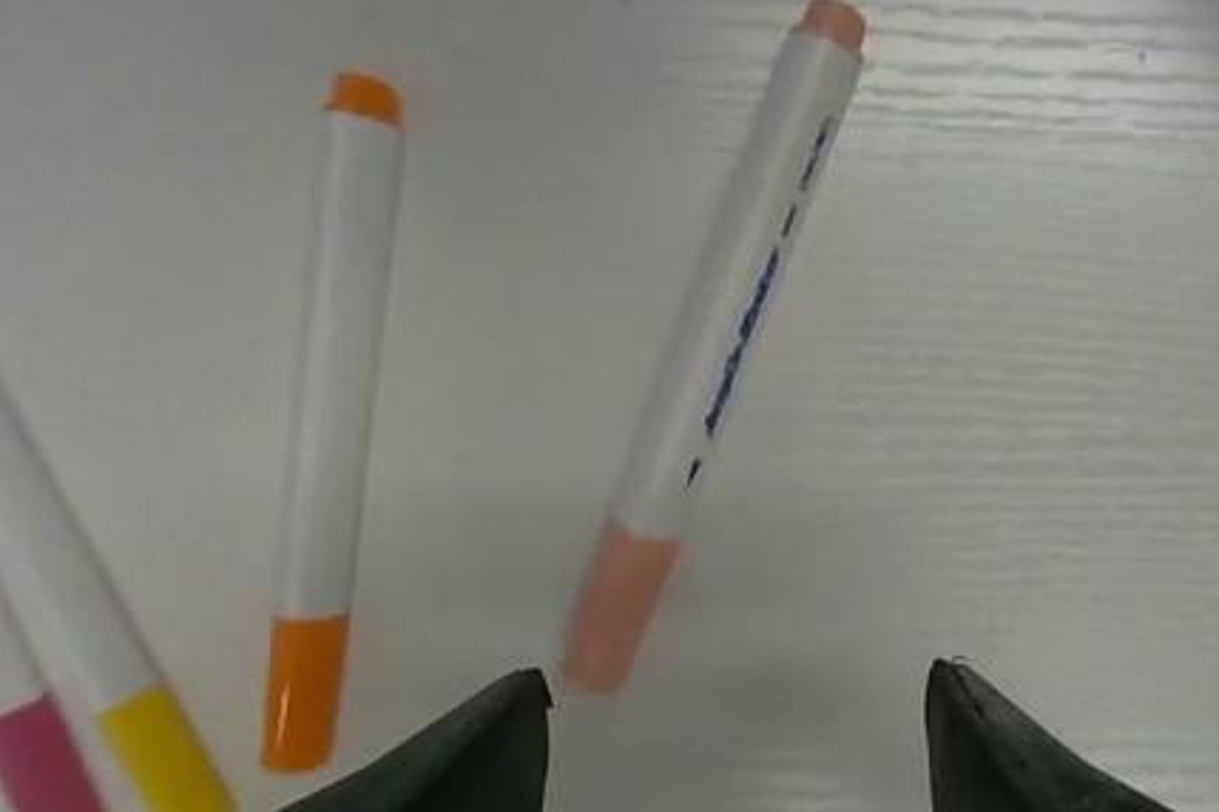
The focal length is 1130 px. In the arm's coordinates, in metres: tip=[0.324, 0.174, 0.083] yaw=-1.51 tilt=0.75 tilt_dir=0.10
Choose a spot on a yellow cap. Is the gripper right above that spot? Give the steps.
Yellow cap: pixel (149, 728)
Going straight down, the gripper lands at: (758, 619)
Error right in the image ≈ -0.114 m
Error up in the image ≈ -0.019 m
Image right, in the arm's axes = (cos(yaw), sin(yaw)) = (cos(-1.51), sin(-1.51)) = (0.061, -0.998)
Image up, in the arm's axes = (-sin(yaw), cos(yaw)) = (0.998, 0.061)
Move = error right × image right + error up × image up = -0.114 × (0.061, -0.998) + (-0.019) × (0.998, 0.061) = (-0.026, 0.113) m
Goal = tip + move = (0.324, 0.174) + (-0.026, 0.113) = (0.298, 0.287) m
Length of the move = √((-0.026)² + 0.113²) = 0.116 m
Lined up (within 0.02 m)? 0.116 ≥ 0.02, so no
